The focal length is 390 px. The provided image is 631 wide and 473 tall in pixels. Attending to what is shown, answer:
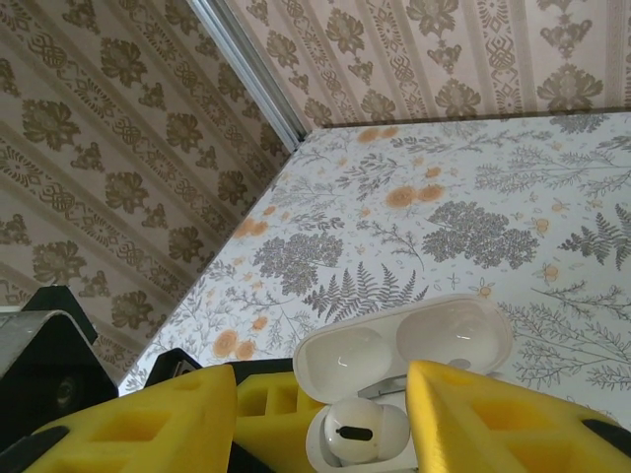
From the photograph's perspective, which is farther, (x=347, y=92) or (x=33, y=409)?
(x=347, y=92)

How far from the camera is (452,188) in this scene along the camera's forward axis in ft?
1.606

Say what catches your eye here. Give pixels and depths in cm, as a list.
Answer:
- open case (402, 352): 10.3 cm
- earbud (357, 432): 9.6 cm

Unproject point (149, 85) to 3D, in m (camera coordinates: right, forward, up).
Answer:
(-0.270, 0.609, 0.241)

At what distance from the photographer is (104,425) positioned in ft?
0.213

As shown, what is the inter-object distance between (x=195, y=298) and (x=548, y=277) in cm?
48.1

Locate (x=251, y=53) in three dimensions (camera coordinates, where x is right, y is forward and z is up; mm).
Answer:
(-122, 700, 334)

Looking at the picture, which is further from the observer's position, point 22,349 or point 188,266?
point 188,266

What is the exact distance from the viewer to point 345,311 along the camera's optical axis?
448 mm

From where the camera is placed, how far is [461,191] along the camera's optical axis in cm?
47.7

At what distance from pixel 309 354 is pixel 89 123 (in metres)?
0.591

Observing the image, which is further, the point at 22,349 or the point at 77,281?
the point at 77,281

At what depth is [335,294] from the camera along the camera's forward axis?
1.545 ft

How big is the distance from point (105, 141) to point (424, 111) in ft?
1.626

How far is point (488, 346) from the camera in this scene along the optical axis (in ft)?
0.321

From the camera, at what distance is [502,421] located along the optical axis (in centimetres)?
7.3

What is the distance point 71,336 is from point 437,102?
59.6cm

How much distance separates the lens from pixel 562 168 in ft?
1.403
